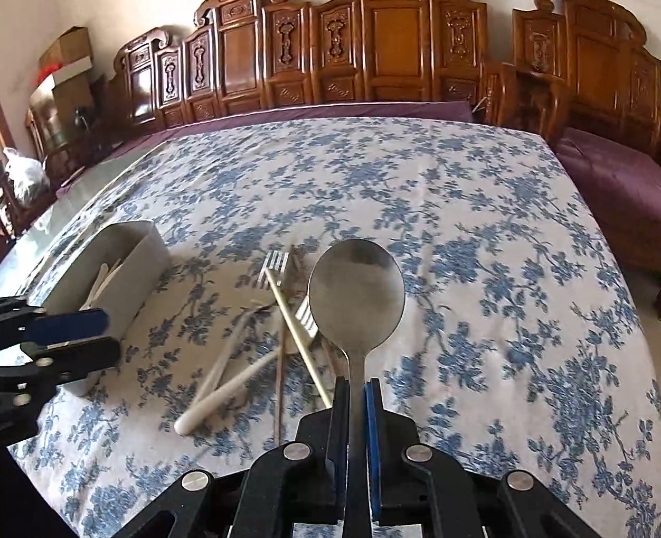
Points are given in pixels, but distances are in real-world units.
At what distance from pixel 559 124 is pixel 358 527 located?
2.733 feet

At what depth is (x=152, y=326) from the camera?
0.950 feet

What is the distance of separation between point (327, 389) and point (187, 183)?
1.570 ft

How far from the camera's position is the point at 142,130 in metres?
1.596

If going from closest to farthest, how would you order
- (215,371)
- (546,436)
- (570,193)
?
1. (546,436)
2. (215,371)
3. (570,193)

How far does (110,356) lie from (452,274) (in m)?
0.275

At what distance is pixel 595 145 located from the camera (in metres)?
0.750

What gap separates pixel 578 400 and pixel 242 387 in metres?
0.256

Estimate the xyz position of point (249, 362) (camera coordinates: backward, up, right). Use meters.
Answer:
(-0.245, -0.073, -0.065)

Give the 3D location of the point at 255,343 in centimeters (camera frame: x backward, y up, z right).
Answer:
(-25.7, -6.0, -6.2)

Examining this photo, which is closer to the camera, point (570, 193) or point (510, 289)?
point (510, 289)

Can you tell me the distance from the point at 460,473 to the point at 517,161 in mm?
527

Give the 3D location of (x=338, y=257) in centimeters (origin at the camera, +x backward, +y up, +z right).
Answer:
(-16.1, 0.6, 0.4)

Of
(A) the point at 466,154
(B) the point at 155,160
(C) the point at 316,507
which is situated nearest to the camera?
(C) the point at 316,507

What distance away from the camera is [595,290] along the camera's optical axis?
24.2 cm

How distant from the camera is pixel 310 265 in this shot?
0.318 metres

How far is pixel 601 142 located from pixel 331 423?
1276 mm

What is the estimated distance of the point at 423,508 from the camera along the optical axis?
0.191 ft

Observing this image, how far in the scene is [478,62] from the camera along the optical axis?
96.6 cm

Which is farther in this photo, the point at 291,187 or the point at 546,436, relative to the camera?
the point at 291,187

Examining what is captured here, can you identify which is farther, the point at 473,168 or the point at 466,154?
the point at 466,154

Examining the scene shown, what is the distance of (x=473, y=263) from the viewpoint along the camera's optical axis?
0.290 m

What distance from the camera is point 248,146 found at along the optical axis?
2.020ft
